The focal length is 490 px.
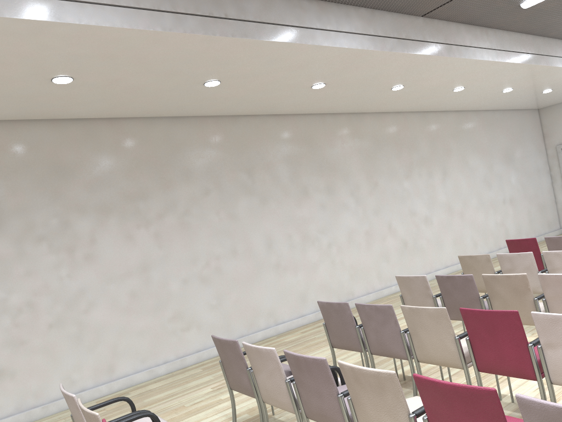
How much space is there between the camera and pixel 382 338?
434 centimetres

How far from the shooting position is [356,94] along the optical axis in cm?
769

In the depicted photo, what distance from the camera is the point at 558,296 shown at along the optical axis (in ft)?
14.0

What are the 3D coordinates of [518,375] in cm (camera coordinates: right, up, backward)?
(167, -115, -341)

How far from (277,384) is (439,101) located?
25.1ft

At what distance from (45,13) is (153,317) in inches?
164

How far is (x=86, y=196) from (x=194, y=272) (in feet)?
5.91

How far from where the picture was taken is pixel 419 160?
10.2 metres

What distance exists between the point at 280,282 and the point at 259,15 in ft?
14.3

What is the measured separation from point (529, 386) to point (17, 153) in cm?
596

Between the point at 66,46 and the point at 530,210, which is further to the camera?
the point at 530,210

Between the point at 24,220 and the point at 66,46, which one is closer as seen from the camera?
the point at 66,46

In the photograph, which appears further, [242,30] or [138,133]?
[138,133]

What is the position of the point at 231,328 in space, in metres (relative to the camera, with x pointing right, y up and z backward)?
(-0.73, -1.73, -7.23)

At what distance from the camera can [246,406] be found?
15.9 ft

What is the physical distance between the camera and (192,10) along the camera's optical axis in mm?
4279

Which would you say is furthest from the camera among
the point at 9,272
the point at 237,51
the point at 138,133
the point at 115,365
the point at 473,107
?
the point at 473,107

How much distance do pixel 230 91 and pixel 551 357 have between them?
4.64m

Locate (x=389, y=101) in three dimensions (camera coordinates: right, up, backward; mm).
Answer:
(1955, 1973, -8733)

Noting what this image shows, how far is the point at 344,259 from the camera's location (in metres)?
8.69

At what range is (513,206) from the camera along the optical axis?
12.2 meters

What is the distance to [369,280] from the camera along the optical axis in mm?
8985

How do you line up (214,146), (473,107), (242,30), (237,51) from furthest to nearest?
(473,107)
(214,146)
(237,51)
(242,30)
